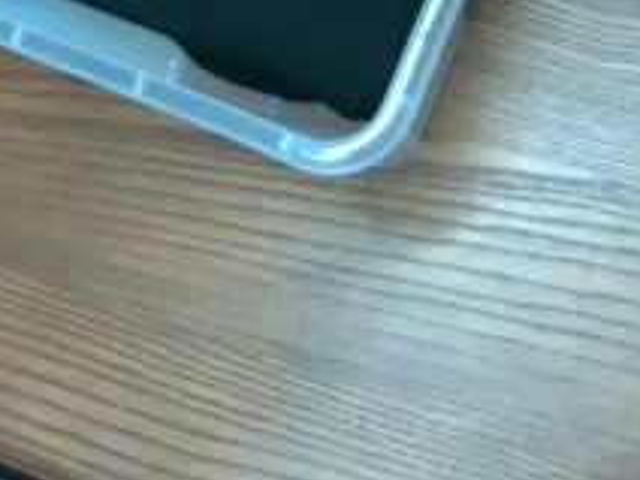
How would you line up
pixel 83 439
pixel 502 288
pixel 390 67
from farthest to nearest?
pixel 83 439
pixel 502 288
pixel 390 67

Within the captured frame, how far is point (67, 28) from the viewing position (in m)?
0.368

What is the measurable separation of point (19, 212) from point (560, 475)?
0.278 metres

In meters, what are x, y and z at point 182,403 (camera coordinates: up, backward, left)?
(-0.073, -0.454, 0.062)

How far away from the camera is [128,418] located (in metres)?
0.459

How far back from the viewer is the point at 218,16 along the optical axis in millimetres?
351

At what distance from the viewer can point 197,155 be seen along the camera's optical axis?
46.3 cm

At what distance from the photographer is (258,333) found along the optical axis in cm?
44.9

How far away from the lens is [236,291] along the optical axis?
45.3cm

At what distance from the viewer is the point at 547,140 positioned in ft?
1.401

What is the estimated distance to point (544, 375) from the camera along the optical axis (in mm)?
419

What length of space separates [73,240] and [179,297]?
61mm

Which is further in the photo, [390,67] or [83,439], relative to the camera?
[83,439]

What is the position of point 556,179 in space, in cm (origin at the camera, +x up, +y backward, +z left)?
(2.7, -42.5, -10.4)

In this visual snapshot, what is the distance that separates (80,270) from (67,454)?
0.277 ft

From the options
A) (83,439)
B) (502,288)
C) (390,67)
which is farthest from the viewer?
(83,439)

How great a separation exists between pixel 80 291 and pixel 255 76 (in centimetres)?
16.5

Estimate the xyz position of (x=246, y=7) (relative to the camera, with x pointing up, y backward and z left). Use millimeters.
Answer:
(84, -347, 26)

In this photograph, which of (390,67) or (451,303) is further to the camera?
(451,303)

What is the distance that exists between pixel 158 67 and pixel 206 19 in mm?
27

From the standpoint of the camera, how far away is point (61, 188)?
47.8cm

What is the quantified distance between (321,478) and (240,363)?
0.062 m
